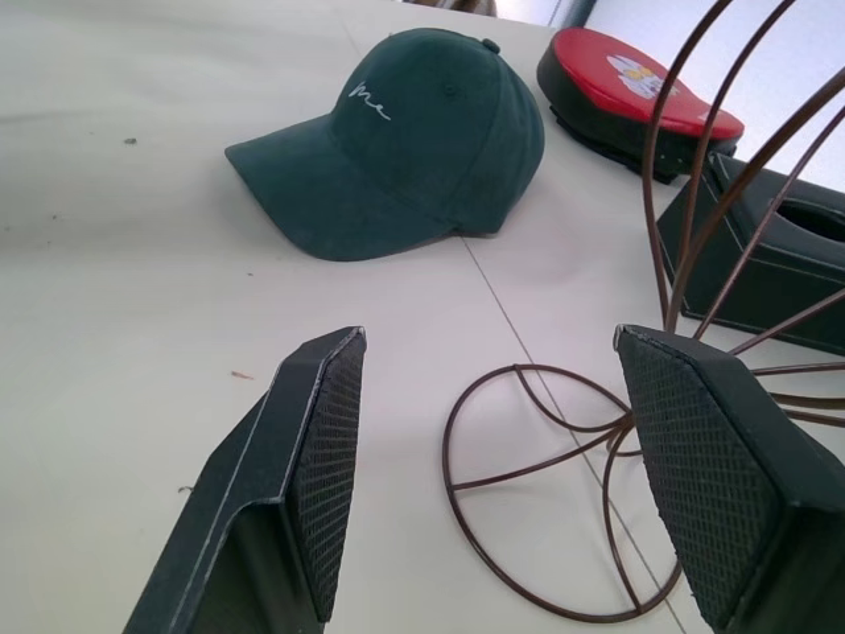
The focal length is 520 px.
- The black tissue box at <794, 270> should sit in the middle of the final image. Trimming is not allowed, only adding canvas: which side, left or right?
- Right
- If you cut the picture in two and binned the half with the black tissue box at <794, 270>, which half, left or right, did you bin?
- Right
